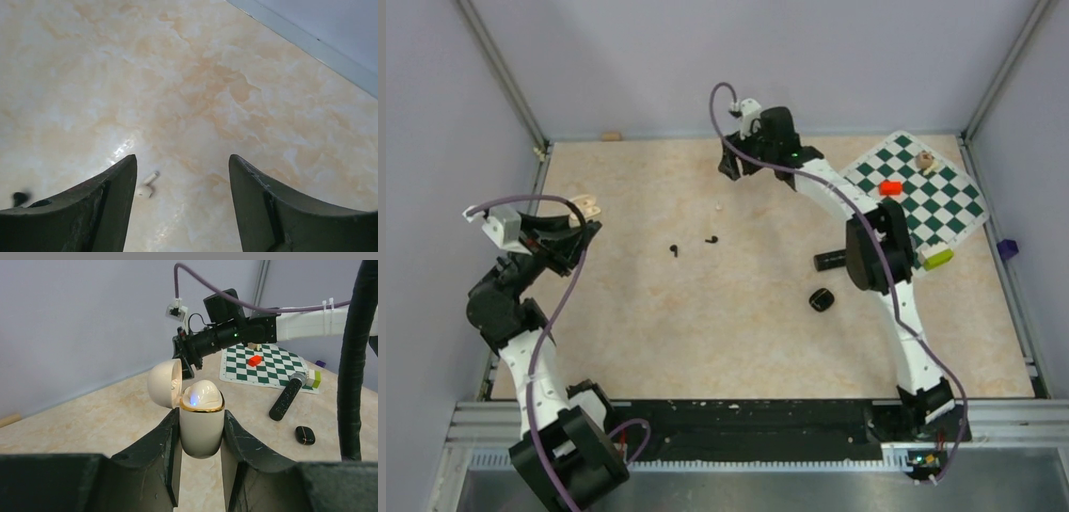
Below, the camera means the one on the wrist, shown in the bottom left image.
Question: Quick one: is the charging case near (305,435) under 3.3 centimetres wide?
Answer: no

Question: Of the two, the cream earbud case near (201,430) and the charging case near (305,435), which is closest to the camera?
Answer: cream earbud case

